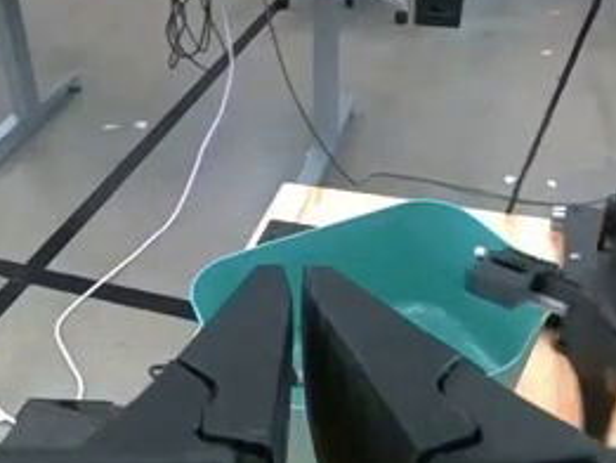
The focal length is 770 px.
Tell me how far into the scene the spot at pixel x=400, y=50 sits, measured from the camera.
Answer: About 11.5 feet.
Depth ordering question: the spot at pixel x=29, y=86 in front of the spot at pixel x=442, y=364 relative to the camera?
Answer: No.
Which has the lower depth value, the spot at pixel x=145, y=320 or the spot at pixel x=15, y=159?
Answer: The spot at pixel x=145, y=320.
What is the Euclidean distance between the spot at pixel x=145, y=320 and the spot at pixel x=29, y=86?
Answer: About 4.3 feet.
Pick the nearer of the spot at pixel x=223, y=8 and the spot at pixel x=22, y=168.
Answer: The spot at pixel x=22, y=168.
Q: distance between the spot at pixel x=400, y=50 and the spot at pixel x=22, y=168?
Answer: About 5.8 feet.
